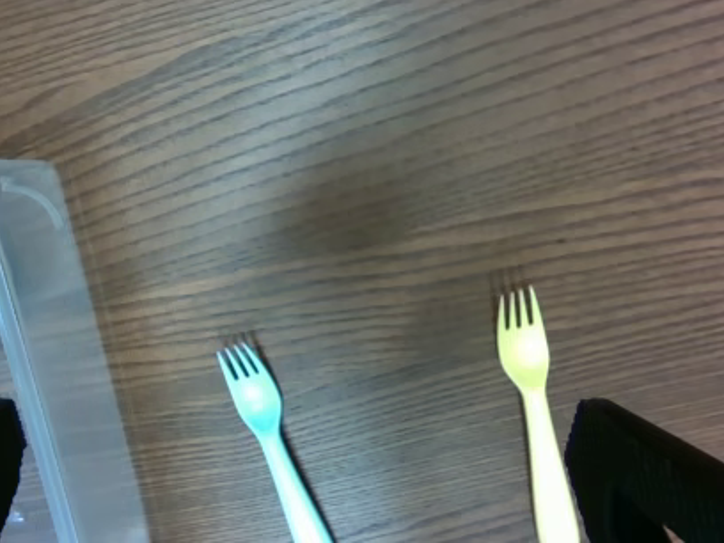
Relative to where the hand is now, is the pale green fork located at (x=522, y=338) left or right? -> Right.
If we only count the gripper's forward direction, how far is the pale green fork located at (x=522, y=338) from the fingertips? Report lengths in mm. -> ~178 millimeters.
